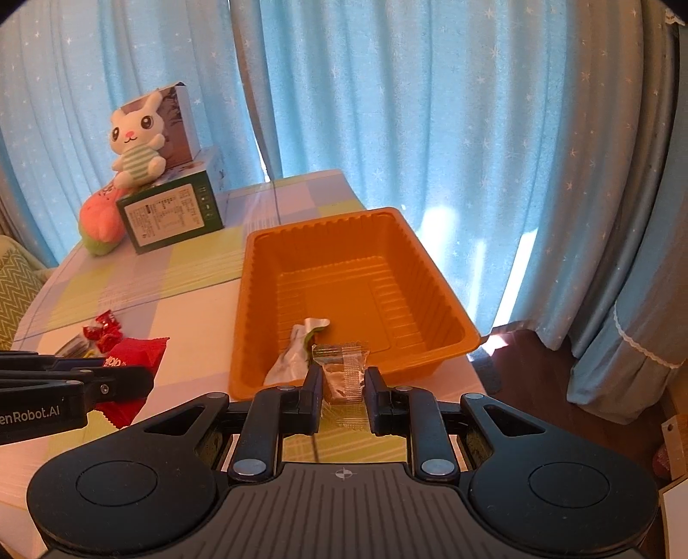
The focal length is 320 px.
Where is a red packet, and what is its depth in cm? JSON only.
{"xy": [130, 352], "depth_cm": 16.4}
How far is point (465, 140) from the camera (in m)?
0.749
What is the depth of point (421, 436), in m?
0.068
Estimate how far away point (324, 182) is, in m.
0.730
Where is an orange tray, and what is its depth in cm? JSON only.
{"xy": [359, 270], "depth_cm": 45.1}
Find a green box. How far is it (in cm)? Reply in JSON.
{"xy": [177, 208], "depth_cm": 54.6}
